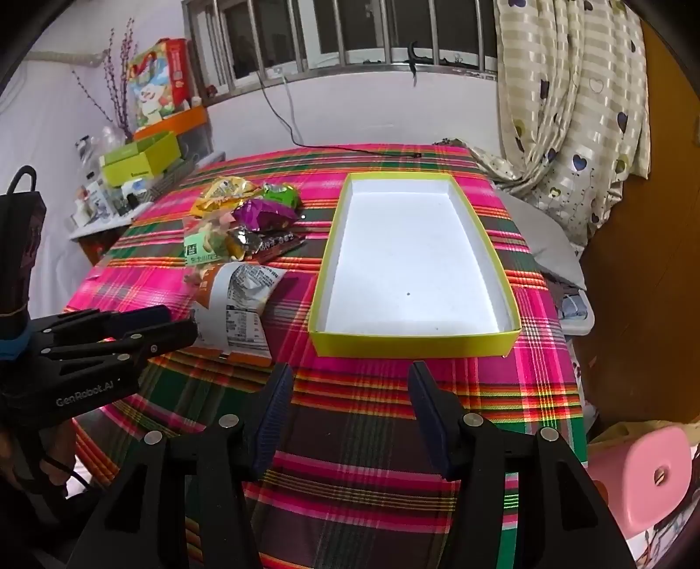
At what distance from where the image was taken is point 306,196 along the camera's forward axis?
403 mm

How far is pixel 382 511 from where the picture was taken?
0.123m

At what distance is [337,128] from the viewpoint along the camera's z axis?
75.3cm

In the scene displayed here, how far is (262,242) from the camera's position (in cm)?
27.2

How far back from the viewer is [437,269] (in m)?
0.254

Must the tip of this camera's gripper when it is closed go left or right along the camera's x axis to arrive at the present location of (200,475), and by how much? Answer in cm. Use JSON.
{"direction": "left", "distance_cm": 3.9}

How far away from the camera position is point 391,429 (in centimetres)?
16.1

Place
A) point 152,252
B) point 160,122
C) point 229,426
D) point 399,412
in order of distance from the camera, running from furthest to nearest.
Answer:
point 160,122
point 152,252
point 399,412
point 229,426

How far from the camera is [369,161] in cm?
49.7

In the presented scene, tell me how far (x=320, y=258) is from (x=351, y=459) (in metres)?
0.203

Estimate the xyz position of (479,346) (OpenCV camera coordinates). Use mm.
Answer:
(92, 34, 173)

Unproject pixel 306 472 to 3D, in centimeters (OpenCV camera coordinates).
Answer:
(-2.8, 11.2, 14.5)

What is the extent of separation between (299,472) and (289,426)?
0.034 meters

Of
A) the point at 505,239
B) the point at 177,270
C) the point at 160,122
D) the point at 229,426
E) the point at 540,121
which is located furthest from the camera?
the point at 160,122

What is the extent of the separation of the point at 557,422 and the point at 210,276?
0.964 feet

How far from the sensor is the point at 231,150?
868mm

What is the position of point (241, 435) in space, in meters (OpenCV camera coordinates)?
(-0.033, 0.042, 0.070)

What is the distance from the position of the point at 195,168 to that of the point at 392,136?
667 millimetres

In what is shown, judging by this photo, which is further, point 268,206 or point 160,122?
point 160,122

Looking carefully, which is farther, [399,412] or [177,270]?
[177,270]

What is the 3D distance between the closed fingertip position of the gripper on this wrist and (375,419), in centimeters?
6.1

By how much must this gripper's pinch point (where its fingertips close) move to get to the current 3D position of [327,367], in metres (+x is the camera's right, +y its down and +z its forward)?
(-0.017, 0.016, 0.070)

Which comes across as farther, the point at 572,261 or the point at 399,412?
the point at 572,261

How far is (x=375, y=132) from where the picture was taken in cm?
74.0

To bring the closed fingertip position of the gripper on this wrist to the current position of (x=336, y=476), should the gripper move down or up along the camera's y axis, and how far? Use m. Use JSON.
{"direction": "down", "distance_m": 0.076}

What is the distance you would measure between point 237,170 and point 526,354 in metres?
0.684

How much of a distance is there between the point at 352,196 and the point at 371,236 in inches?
4.28
